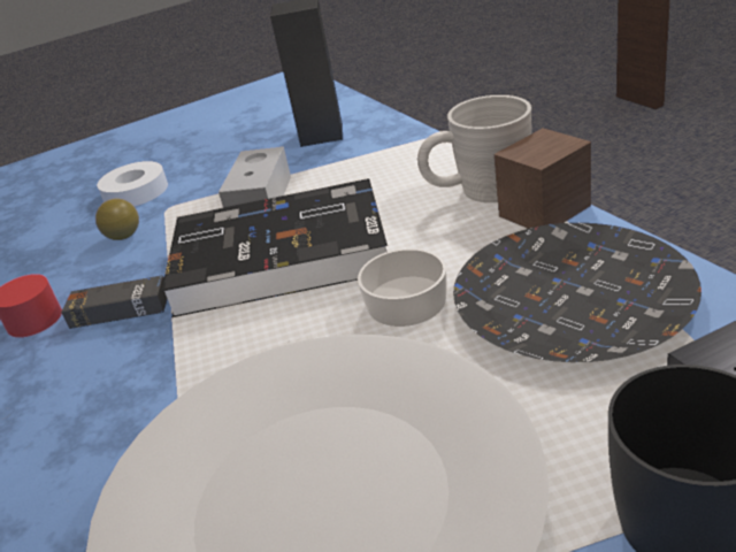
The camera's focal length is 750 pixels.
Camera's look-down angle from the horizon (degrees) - 33°
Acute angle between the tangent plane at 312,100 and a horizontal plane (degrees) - 90°
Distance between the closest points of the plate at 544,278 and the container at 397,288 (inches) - 0.2 inches
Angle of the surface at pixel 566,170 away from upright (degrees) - 0°
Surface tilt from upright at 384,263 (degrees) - 3°
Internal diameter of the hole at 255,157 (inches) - 0.9 inches
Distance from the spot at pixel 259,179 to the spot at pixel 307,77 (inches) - 6.1 inches
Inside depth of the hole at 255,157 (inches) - 0.2 inches
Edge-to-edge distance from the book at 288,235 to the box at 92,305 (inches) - 0.2 inches
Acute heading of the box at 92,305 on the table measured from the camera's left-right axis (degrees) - 4°
